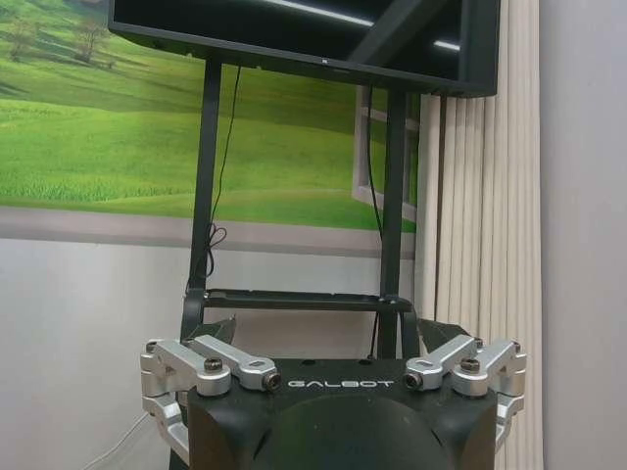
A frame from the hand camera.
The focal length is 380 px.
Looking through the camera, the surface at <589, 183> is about 1.02 m away.
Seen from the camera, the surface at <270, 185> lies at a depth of 1.14 m.
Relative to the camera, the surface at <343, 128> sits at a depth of 1.19 m.
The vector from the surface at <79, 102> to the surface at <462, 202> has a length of 1.11 m.
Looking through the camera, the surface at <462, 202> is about 1.09 m away.
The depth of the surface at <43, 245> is 1.03 m.
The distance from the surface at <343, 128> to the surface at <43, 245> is 0.91 m.
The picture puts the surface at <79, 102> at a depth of 1.05 m.
